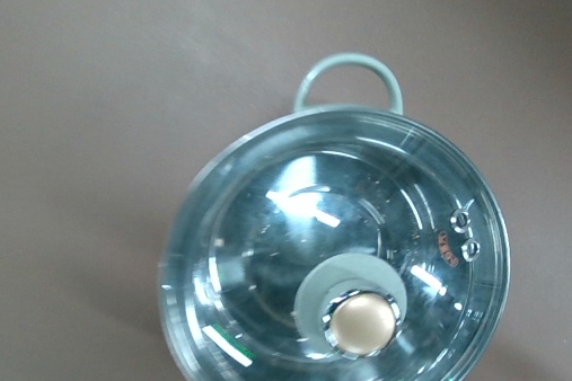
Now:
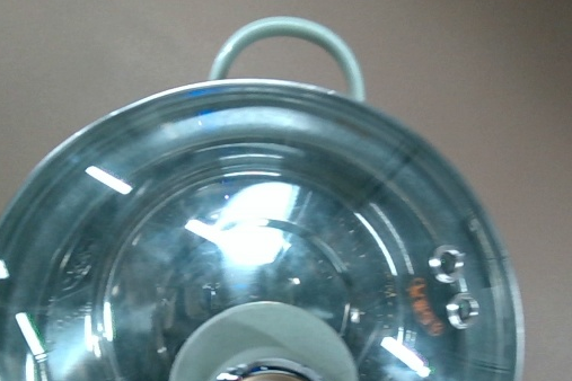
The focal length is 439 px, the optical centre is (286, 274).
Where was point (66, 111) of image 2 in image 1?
[159, 106]
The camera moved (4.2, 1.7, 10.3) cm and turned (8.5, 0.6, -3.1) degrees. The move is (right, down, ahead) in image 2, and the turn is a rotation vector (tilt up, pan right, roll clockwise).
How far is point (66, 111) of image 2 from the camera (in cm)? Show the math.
Match in image 1: (159, 106)
Lens distortion: small
Corrected for the turn = (159, 106) rotated by (-8.5, -0.6, 3.1) degrees = (167, 170)
Parallax in x = 167 - 66 = 101 px
Pixels from centre = 167 - 286 = -119 px
Depth = (focal length * move right - pixels from centre * move ahead) / parallax = (439 * 4.2 - (-119) * 10.3) / 101 = (1843.8 - (-1225.7)) / 101 = 3069.5 / 101 = 30.4 cm
